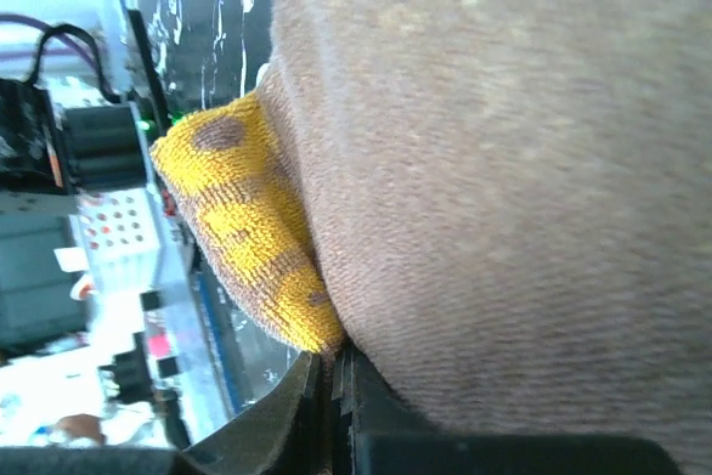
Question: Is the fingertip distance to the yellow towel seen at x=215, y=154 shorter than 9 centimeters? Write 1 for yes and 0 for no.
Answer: 1

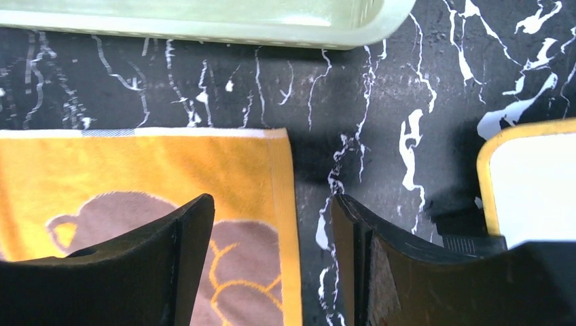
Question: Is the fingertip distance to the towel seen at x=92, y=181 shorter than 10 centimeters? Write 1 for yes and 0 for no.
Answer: 0

